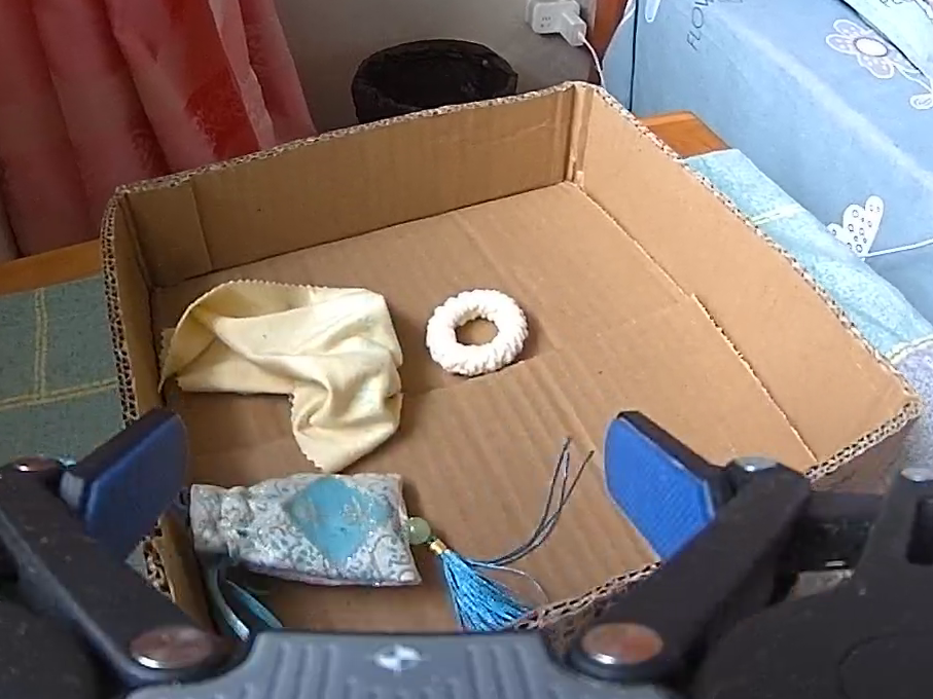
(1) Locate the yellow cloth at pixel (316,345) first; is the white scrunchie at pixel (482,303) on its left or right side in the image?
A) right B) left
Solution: A
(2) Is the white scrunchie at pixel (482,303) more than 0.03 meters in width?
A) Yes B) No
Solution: A
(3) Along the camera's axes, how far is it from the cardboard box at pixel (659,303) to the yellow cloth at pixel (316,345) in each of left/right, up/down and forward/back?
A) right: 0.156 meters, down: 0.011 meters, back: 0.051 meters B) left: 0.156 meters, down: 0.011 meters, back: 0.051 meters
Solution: B
